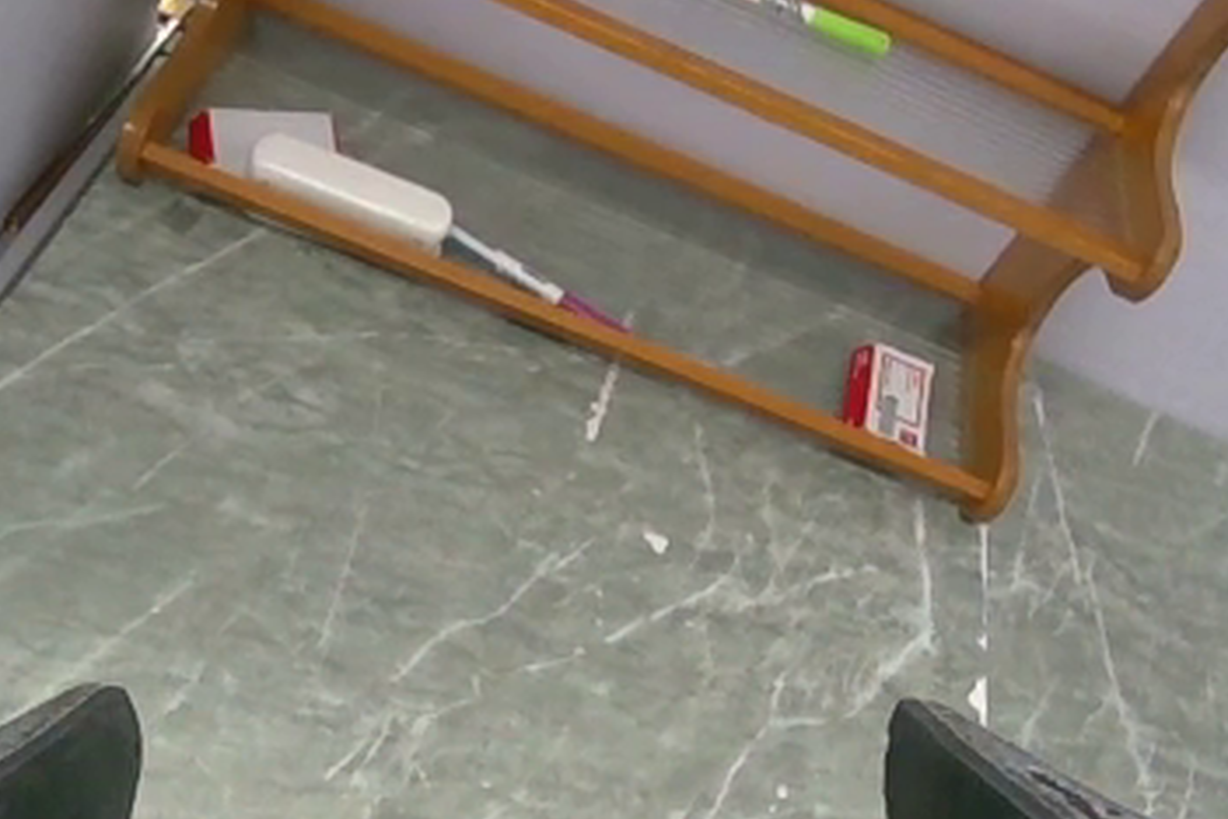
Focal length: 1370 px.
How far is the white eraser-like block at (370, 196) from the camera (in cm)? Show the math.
Actual span ≈ 10.3 cm
Opposite edges: (252, 151), (448, 226)
Span in the image = sqrt((448 - 252)^2 + (226 - 151)^2) = 210 px
Distance from the camera = focal length * actual span / span in the image = 1370 * 10.3 / 210 = 67.2 cm
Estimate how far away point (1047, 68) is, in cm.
73.4
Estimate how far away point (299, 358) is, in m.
0.659
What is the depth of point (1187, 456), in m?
0.851
